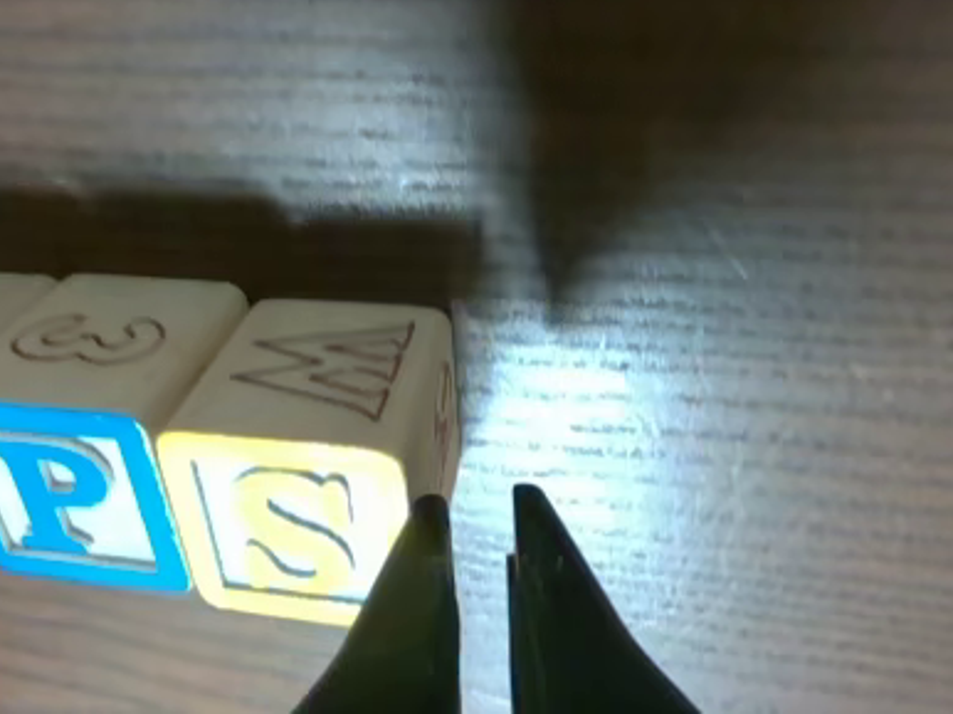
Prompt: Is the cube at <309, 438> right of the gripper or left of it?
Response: left

